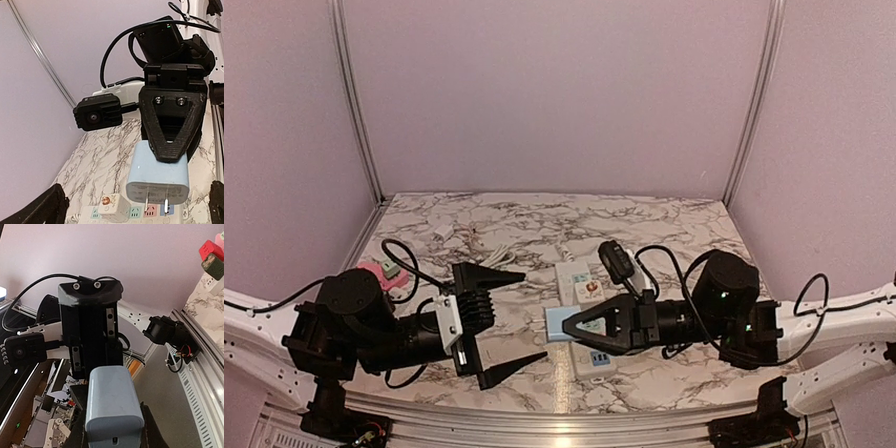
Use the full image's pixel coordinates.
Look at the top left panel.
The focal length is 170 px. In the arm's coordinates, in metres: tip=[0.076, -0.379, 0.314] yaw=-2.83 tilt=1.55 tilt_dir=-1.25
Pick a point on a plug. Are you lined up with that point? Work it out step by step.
Plug: pixel (158, 175)
Where the gripper would land if lowered straight down: (147, 205)
Error right in the picture ≈ 0.013 m
Error up in the picture ≈ 0.012 m
Picture right, in the arm's axes = (cos(yaw), sin(yaw)) = (cos(-2.83), sin(-2.83)) = (-0.952, -0.307)
Picture up, in the arm's axes = (-sin(yaw), cos(yaw)) = (0.307, -0.952)
Move = error right × picture right + error up × picture up = 0.013 × (-0.952, -0.307) + 0.012 × (0.307, -0.952) = (-0.009, -0.015) m
Goal = tip + move = (0.076, -0.379) + (-0.009, -0.015) = (0.067, -0.394) m
Distance to move = √((-0.009)² + (-0.015)²) = 0.017 m
Lined up (within 0.02 m)? 0.017 < 0.02, so yes
